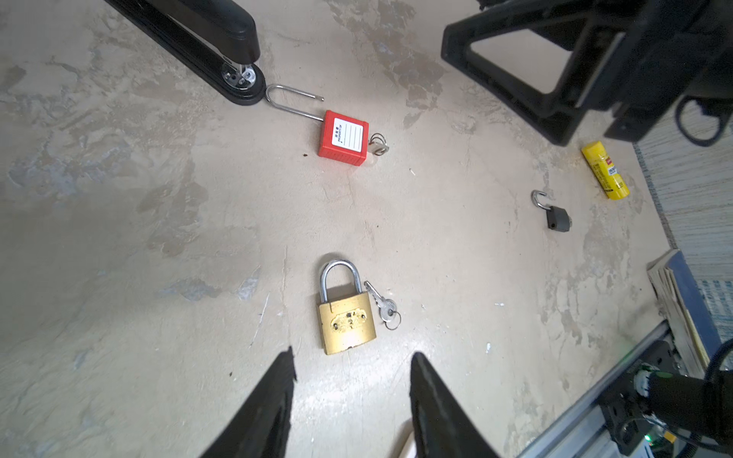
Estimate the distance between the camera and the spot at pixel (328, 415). 0.217 m
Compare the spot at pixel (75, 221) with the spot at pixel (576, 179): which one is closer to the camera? the spot at pixel (75, 221)
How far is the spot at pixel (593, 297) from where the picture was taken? 0.377 m
